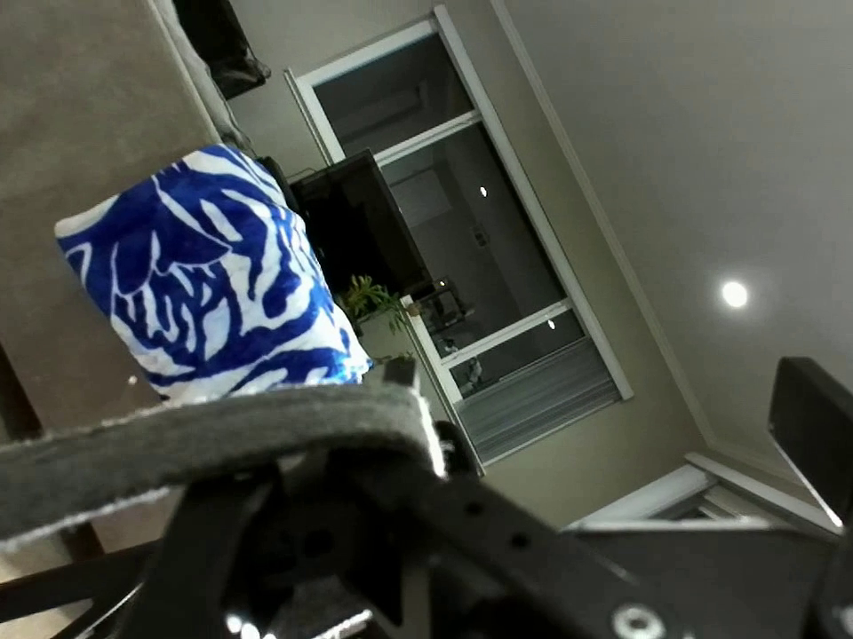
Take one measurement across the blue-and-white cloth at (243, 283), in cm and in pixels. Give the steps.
Real span ≈ 43.6 cm
Edges: (127, 344), (310, 249)
Span in pixels = sqrt((310 - 127)^2 + (344 - 249)^2) = 206 px
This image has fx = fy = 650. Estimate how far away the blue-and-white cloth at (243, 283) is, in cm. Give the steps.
Distance = focal length * real span / span in pixels = 650 * 43.6 / 206 = 137.6 cm
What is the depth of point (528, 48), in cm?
444.3
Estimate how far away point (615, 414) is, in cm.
434.4
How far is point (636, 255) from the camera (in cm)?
412.4
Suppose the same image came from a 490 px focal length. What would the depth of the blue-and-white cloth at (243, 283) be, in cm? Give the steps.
Distance = focal length * real span / span in pixels = 490 * 43.6 / 206 = 103.7 cm
